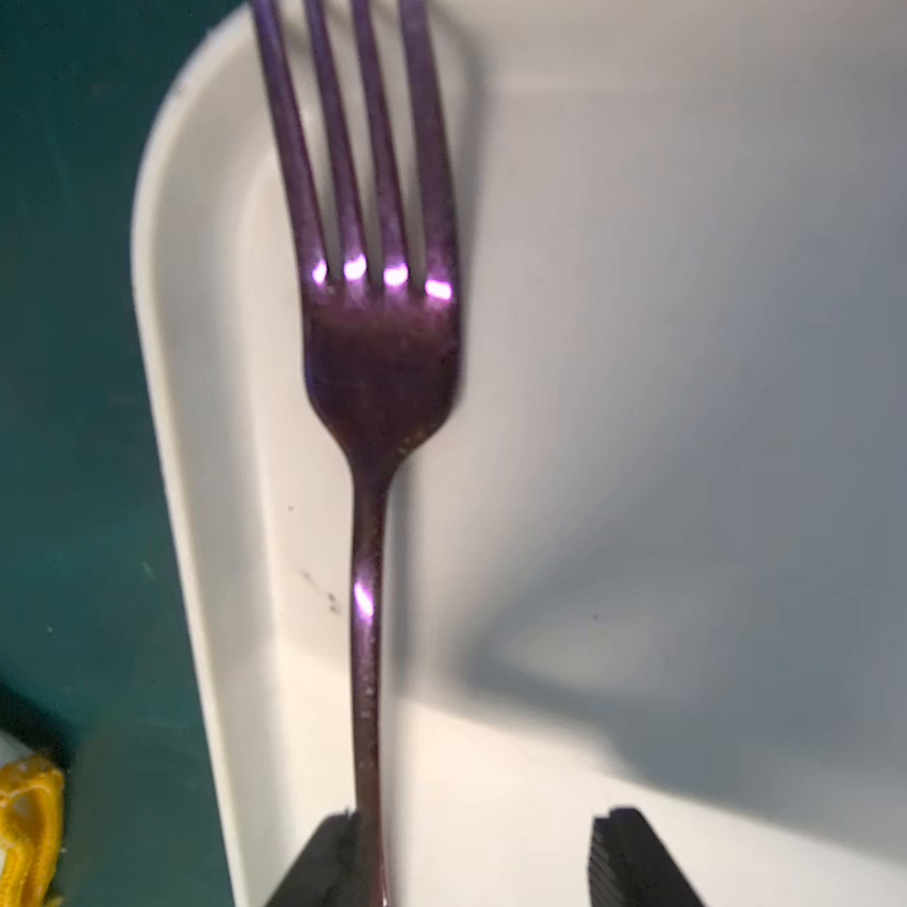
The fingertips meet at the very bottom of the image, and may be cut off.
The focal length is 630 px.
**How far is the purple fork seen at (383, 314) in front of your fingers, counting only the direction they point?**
27 millimetres forward.

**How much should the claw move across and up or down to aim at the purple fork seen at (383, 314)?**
The move is 17 millimetres to the left and 71 millimetres up.

